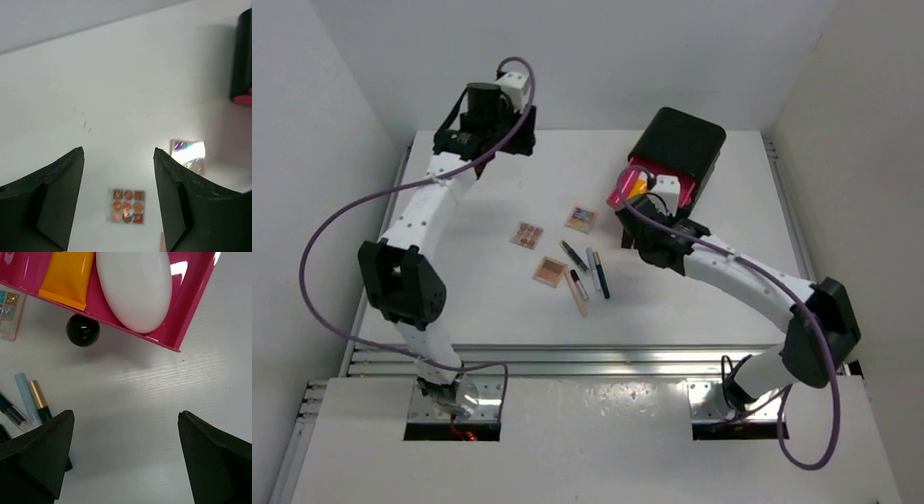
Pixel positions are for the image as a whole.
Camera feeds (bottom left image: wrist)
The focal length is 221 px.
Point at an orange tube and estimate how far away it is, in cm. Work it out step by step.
Pixel: (67, 275)
Edges: (46, 271), (89, 279)
Size in the image = √((89 - 46)² + (279 - 271)²) = 44 px
Actual size ≈ 4.0 cm
Distance = focal length × actual size / size in the image = 221 × 4.0 / 44 = 20.1 cm
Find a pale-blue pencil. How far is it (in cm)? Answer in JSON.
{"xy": [26, 397], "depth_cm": 30.0}
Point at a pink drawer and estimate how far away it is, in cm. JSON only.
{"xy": [196, 282], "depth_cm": 18.2}
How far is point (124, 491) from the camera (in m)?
0.305
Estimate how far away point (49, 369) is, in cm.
30.9
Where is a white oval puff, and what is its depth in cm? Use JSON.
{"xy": [134, 289], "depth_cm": 18.5}
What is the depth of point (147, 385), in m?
0.311
